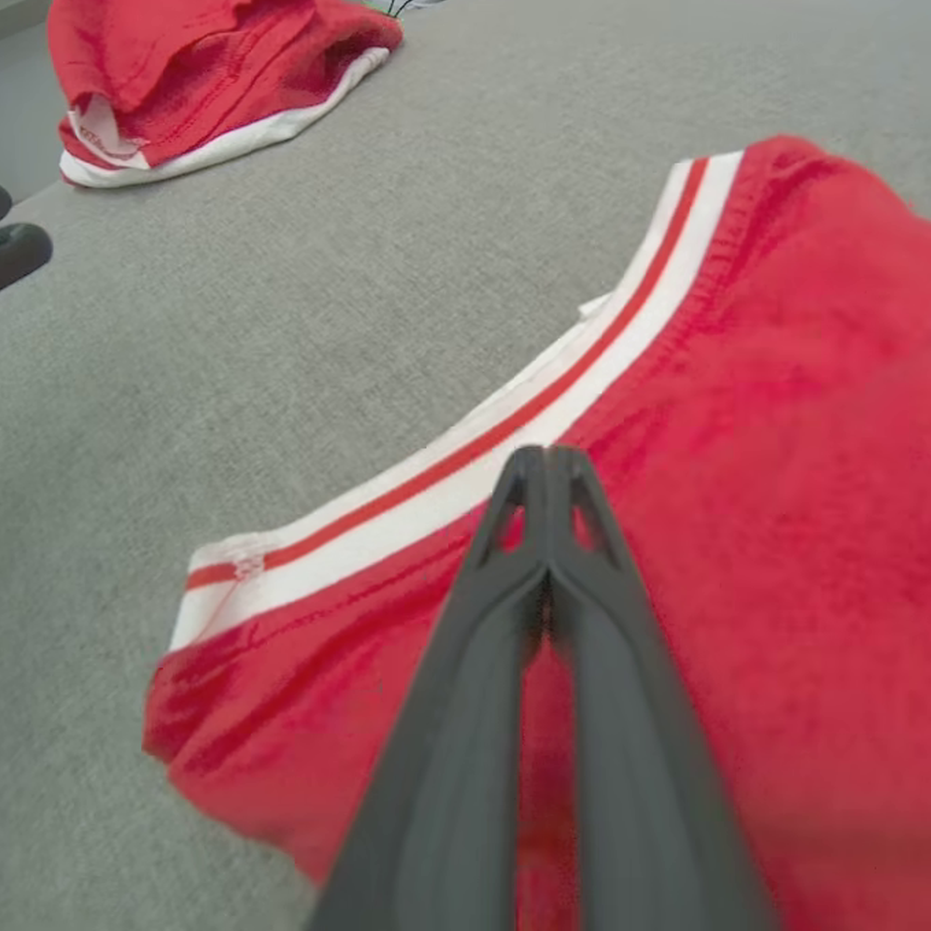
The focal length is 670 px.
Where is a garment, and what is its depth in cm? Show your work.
Location: (207, 44)
Endpoints: (56, 70), (400, 36)
Apparent size = sqrt((400 - 56)**2 + (70 - 36)**2) = 346 px
Physical size ~ 17.0 cm
Distance = focal length * physical size / apparent size = 670 * 17.0 / 346 = 32.9 cm
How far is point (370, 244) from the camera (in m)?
0.241
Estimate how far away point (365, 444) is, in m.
0.179
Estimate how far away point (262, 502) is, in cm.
17.4
